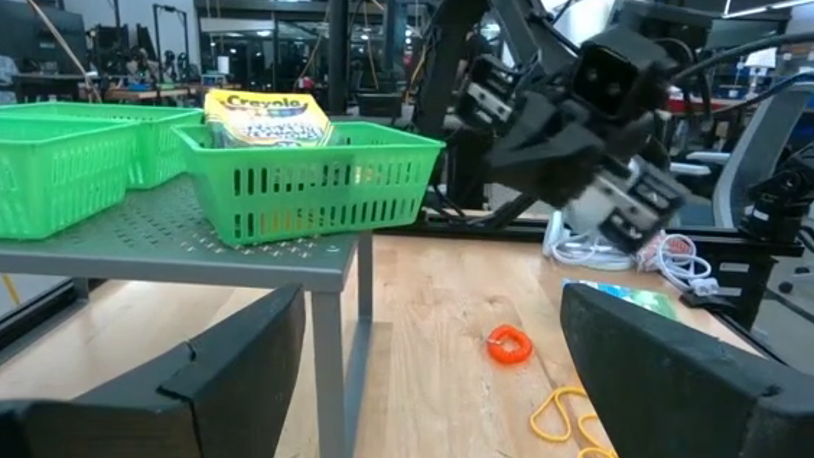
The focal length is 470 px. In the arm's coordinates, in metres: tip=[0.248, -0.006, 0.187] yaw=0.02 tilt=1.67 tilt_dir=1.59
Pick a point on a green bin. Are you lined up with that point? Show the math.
Green bin: at (28, 175)
Going straight down, the gripper lands: below the image
Error right in the image ≈ -0.197 m
Error up in the image ≈ 0.133 m
Image right, in the arm's axes = (cos(yaw), sin(yaw)) = (cos(0.02), sin(0.02)) = (1.000, 0.020)
Image up, in the arm's axes = (-sin(yaw), cos(yaw)) = (-0.020, 1.000)
Move = error right * image right + error up * image up = -0.197 * (1.000, 0.020) + 0.133 * (-0.020, 1.000) = (-0.200, 0.129) m
Target = tip + move = (0.248, -0.006) + (-0.200, 0.129) = (0.048, 0.123) m
Distance to move = sqrt((-0.200)^2 + 0.129^2) = 0.238 m
Lined up (within 0.02 m)? 0.238 >= 0.02, so no
